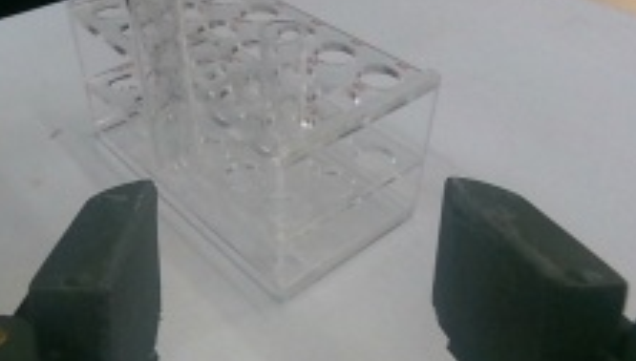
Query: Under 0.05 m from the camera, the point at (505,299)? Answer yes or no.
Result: No
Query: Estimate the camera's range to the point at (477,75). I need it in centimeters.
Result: 38.4 cm
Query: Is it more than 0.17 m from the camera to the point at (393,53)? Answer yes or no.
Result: Yes
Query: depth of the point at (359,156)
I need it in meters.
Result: 0.273 m
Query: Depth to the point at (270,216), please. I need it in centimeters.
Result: 22.8 cm
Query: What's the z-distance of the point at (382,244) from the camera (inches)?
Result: 10.8 in
